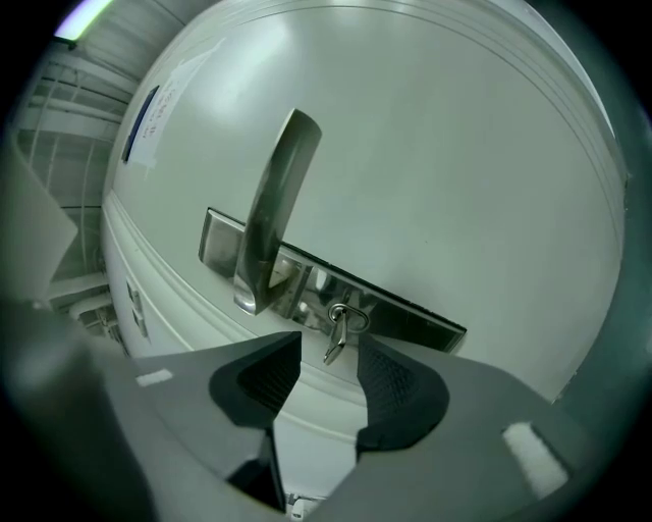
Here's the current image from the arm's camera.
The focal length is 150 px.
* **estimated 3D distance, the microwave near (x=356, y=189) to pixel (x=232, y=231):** not found
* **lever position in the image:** (x=273, y=205)
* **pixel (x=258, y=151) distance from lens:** 13.5 cm
